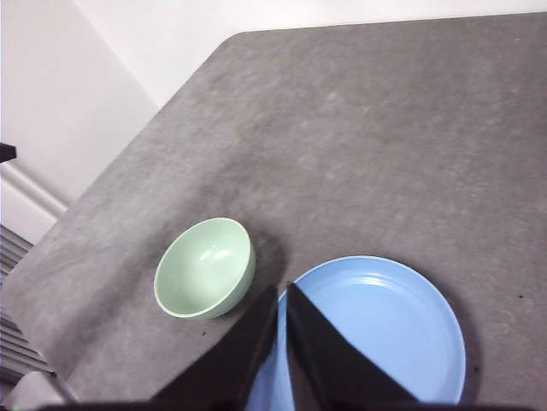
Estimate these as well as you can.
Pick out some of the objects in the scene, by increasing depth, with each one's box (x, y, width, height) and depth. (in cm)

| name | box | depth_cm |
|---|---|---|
| blue plate | [270, 256, 195, 155] | 40.2 |
| light green bowl | [154, 217, 102, 102] | 53.0 |

